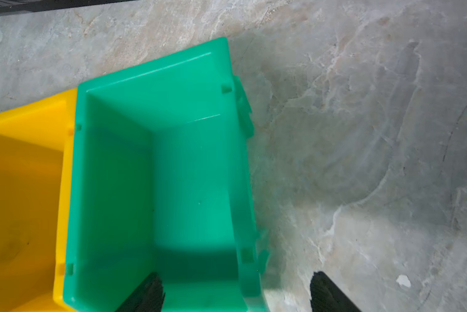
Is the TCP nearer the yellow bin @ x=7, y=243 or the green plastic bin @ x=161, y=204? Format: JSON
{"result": "green plastic bin"}
